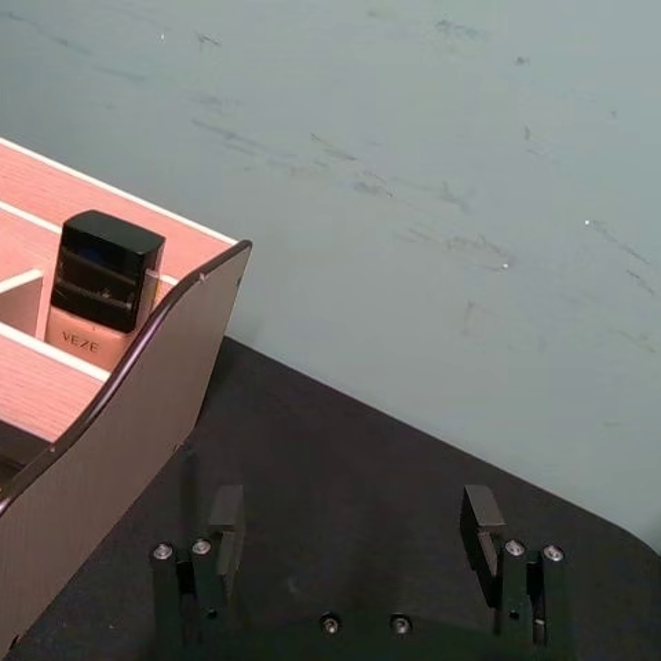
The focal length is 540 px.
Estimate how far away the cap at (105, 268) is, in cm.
23.2
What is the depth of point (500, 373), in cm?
44.0
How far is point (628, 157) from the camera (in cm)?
36.3
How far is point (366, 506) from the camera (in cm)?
35.5
